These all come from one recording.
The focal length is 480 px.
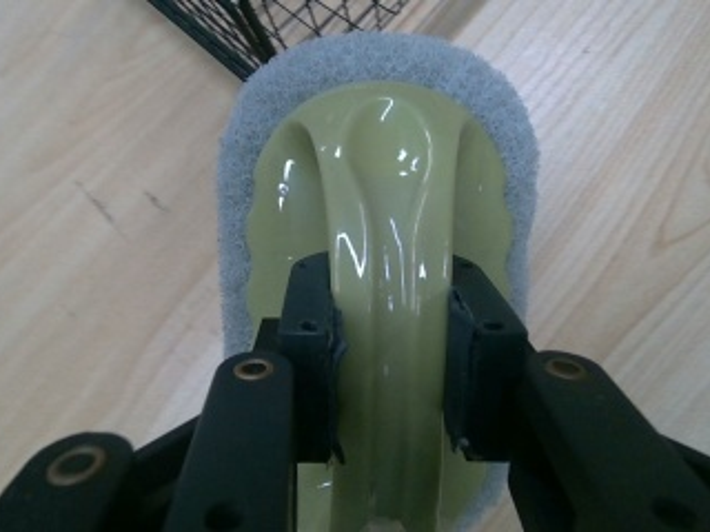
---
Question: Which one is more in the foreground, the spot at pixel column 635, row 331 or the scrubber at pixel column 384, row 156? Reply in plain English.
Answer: Of the spot at pixel column 635, row 331 and the scrubber at pixel column 384, row 156, the lower depth value goes to the scrubber at pixel column 384, row 156.

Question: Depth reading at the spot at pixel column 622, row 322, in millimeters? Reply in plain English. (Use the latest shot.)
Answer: The camera's distance to the spot at pixel column 622, row 322 comes out to 175 mm.

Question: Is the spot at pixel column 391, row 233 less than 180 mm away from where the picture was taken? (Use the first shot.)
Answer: Yes.

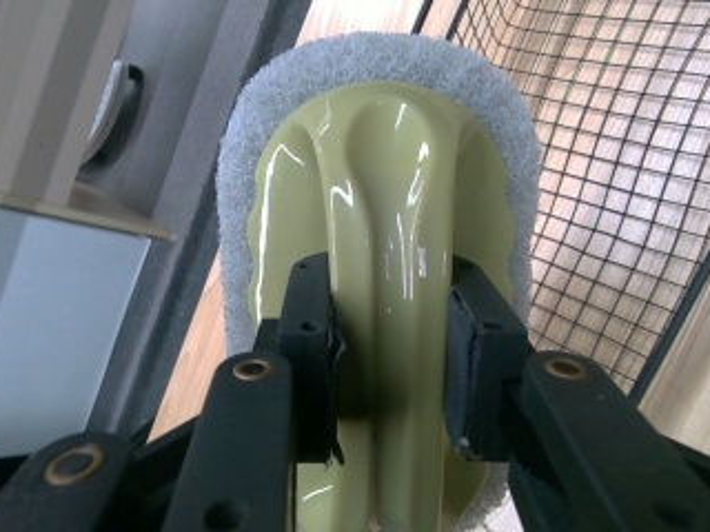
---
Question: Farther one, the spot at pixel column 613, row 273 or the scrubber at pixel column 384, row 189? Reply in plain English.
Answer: Of the spot at pixel column 613, row 273 and the scrubber at pixel column 384, row 189, the more remote from the camera is the spot at pixel column 613, row 273.

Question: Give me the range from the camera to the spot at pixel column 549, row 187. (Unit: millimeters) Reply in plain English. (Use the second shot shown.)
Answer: By my estimate, the spot at pixel column 549, row 187 is 288 mm from the camera.

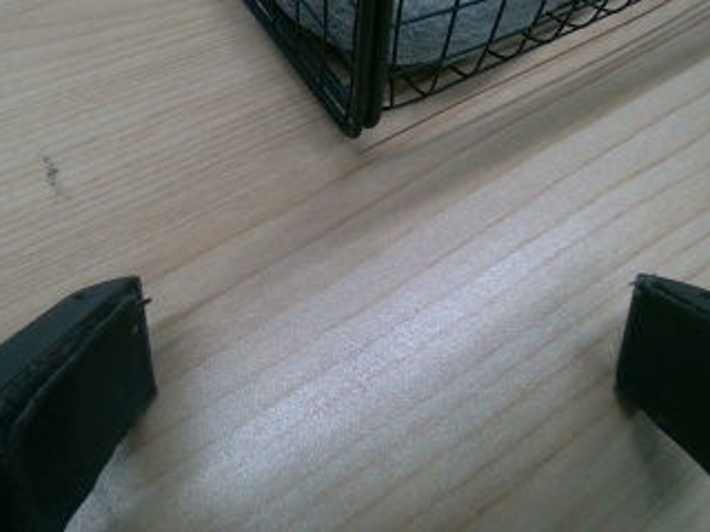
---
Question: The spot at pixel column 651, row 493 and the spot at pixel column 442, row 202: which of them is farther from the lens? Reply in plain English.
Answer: Comparing the spot at pixel column 651, row 493 with the spot at pixel column 442, row 202, the object at greater depth is the spot at pixel column 442, row 202.

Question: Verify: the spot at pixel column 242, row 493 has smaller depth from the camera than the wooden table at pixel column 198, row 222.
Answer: Yes.

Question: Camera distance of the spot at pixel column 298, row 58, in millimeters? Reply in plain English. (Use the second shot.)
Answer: The spot at pixel column 298, row 58 has a depth from the camera of 100 mm.

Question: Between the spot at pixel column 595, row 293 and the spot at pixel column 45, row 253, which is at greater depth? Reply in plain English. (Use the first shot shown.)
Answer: Depth comparison of the spot at pixel column 595, row 293 and the spot at pixel column 45, row 253: the farther is the spot at pixel column 45, row 253.

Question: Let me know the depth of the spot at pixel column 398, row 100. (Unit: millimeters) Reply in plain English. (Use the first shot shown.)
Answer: The spot at pixel column 398, row 100 has a depth from the camera of 89 mm.

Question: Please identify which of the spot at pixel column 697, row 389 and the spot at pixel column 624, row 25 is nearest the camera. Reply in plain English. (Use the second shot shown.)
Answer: The spot at pixel column 697, row 389 and the spot at pixel column 624, row 25 differ in depth, and the closer of them is the spot at pixel column 697, row 389.

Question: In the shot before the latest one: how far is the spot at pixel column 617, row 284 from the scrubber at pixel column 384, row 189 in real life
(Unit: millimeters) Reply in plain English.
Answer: Measured in 3D, the distance from the scrubber at pixel column 384, row 189 to the spot at pixel column 617, row 284 is 221 mm.

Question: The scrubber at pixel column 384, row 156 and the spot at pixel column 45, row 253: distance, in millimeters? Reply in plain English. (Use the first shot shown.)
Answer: The estimated distance from the spot at pixel column 45, row 253 to the scrubber at pixel column 384, row 156 is 198 mm.

